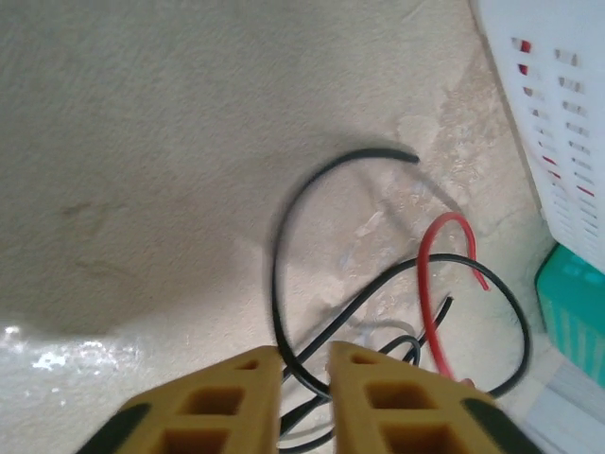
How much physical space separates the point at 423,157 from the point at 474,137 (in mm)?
32

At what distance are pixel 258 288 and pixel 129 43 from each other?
0.072m

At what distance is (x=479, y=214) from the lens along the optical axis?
0.598ft

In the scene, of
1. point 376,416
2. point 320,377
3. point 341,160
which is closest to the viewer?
point 376,416

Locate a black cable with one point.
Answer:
(279,246)

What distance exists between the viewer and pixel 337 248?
12.7cm

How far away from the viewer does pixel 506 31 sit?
0.109 metres

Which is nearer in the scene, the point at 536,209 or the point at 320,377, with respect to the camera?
the point at 320,377

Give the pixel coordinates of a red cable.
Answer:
(425, 285)

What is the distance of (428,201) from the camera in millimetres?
149

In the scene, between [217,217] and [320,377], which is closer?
[217,217]

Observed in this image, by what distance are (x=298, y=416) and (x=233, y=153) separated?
10.8cm

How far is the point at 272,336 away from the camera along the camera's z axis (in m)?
0.124

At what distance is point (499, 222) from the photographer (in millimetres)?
202

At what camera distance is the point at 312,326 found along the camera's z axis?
13.6cm

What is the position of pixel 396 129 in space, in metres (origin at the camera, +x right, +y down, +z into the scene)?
(0.032, -0.031, 0.120)

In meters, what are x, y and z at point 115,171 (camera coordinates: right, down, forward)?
(-0.037, -0.011, 0.074)

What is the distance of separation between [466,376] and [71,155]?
0.307 m

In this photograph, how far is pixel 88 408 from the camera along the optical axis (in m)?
0.093
